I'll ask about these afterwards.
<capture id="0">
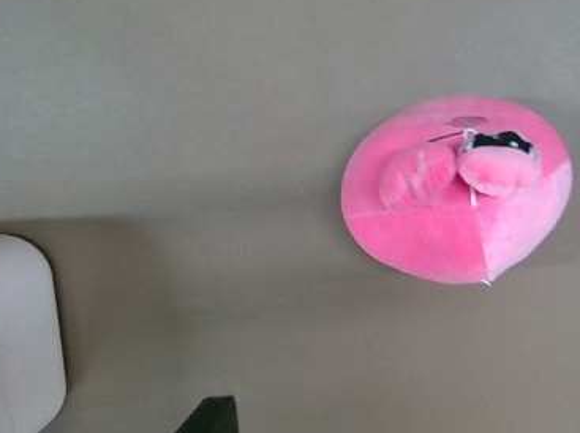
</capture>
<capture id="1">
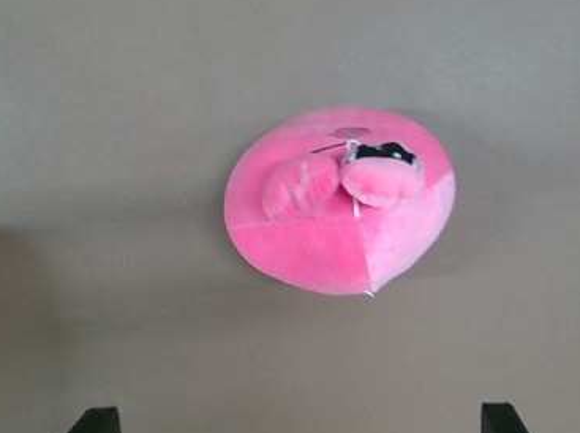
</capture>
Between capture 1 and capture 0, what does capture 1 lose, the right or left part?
Left.
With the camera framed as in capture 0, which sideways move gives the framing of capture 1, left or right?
Right.
